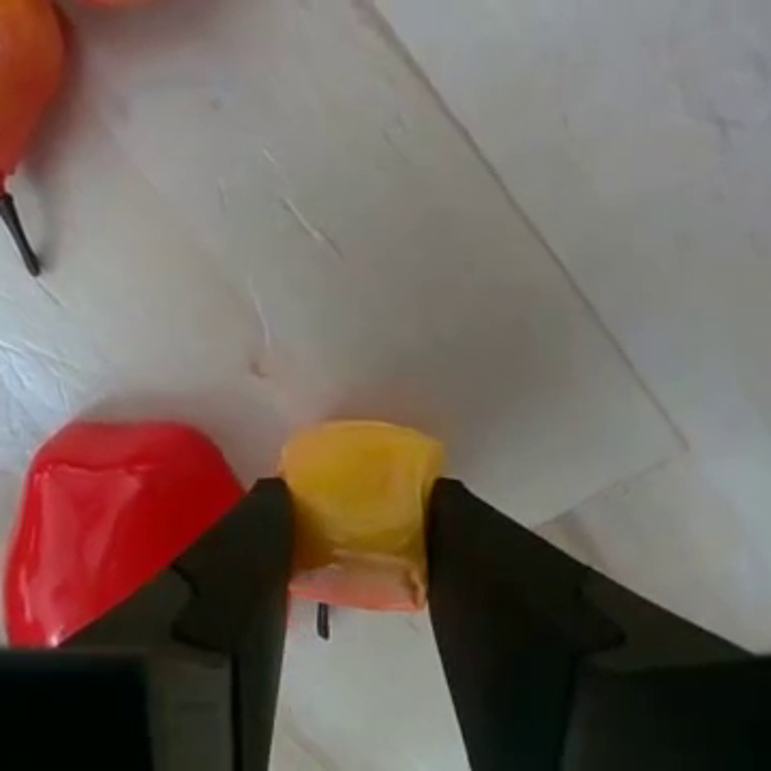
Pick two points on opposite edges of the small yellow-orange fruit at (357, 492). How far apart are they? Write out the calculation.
Real size: about 2.8 cm
Endpoints: (350, 606), (363, 420)
Size in pixels = sqrt((363 - 350)^2 + (606 - 420)^2) = 186 px
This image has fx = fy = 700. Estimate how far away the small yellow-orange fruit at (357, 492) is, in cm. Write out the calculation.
Distance from the camera = focal length * real size / size in pixels = 700 * 2.8 / 186 = 10.5 cm
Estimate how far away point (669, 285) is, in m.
0.102
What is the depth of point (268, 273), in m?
0.115
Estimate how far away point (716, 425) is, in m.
0.108
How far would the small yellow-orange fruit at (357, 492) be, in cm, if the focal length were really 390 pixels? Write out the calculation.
Distance from the camera = focal length * real size / size in pixels = 390 * 2.8 / 186 = 5.9 cm
